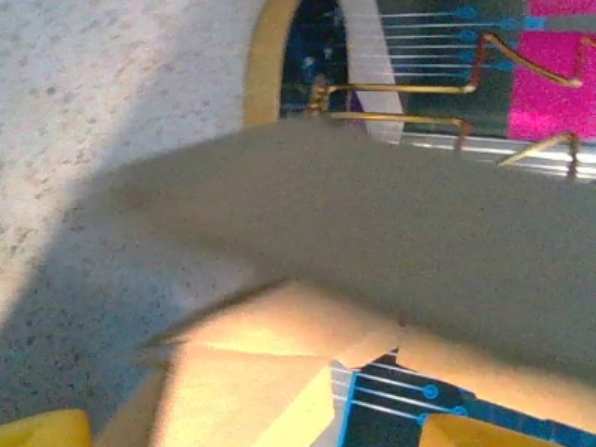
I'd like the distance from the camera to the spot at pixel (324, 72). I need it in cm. Approximately 41.0 centimetres
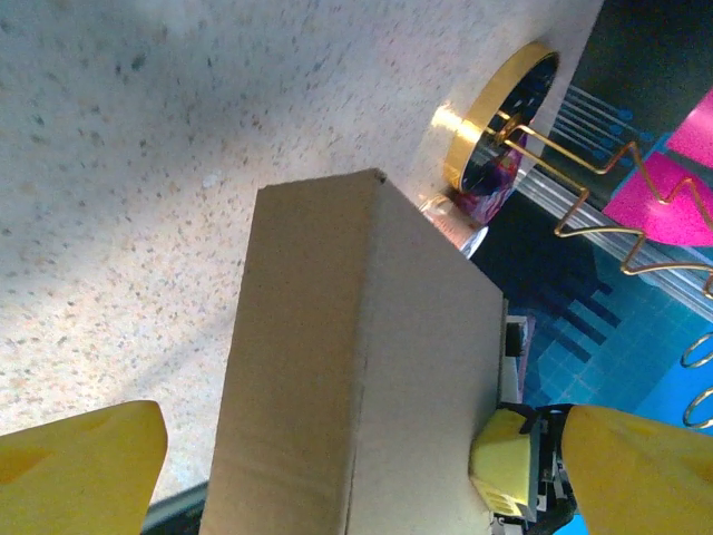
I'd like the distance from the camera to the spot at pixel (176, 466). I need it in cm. Approximately 40.2 centimetres
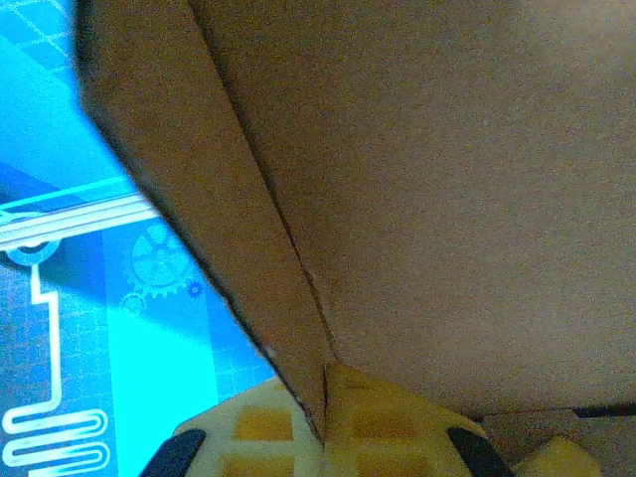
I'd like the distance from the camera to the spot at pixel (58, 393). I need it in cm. Approximately 68.5 centimetres
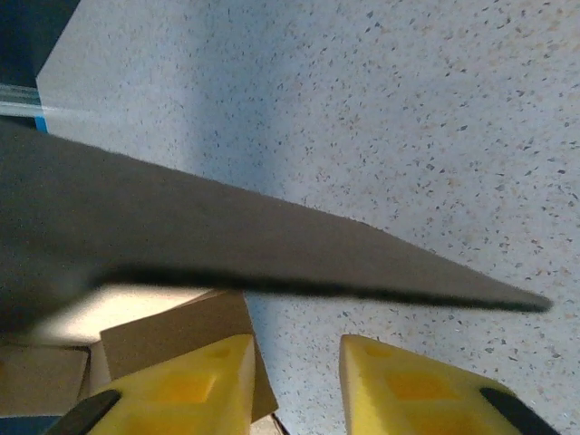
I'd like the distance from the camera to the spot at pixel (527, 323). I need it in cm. Approximately 19.2 centimetres
